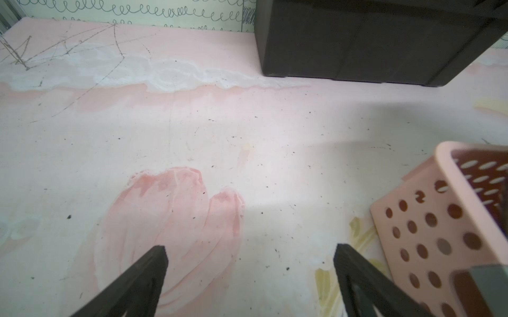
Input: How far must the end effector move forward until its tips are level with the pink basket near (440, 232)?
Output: 12 millimetres
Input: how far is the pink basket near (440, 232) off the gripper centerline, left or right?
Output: 112 millimetres right
